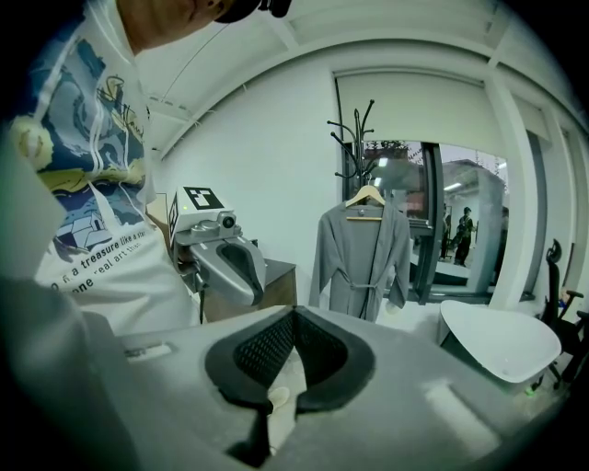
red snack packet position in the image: can't see any red snack packet
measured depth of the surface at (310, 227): 37.5 in
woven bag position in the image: no woven bag in view
